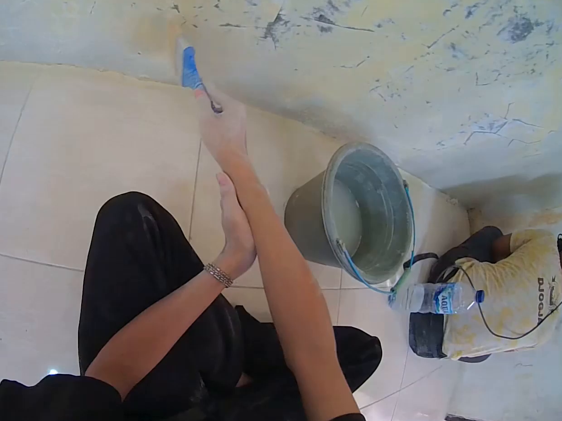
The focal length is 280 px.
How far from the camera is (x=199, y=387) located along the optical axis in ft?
1.180

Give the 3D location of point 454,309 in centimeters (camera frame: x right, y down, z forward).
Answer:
(47.6, 25.2, 60.4)

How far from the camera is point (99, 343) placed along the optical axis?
0.280 metres

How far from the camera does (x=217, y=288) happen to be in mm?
332

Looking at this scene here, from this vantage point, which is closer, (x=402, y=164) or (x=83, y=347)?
(x=83, y=347)

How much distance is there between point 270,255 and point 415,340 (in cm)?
81.3

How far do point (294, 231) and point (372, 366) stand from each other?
34.2 cm

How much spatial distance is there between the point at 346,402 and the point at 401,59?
54.3 cm

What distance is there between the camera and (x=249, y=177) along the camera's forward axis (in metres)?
0.333

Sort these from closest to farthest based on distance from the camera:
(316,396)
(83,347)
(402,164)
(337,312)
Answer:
(316,396) < (83,347) < (337,312) < (402,164)

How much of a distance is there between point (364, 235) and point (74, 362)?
2.150 ft

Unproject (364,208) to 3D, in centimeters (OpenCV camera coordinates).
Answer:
(20.9, -0.5, 67.4)

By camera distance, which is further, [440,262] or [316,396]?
[440,262]

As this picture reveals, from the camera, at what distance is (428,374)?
2.941 feet

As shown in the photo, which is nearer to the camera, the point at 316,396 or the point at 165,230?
the point at 316,396

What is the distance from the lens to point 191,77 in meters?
0.358

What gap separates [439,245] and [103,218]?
3.695 feet

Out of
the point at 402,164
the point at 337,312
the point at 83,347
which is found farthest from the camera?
the point at 402,164

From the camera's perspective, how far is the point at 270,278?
0.310 meters

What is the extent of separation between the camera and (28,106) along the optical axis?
35.6 cm

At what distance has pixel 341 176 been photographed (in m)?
0.680

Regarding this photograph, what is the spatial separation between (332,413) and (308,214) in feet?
1.416

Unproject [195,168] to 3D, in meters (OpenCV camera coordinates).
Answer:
(-0.170, -0.086, 0.538)
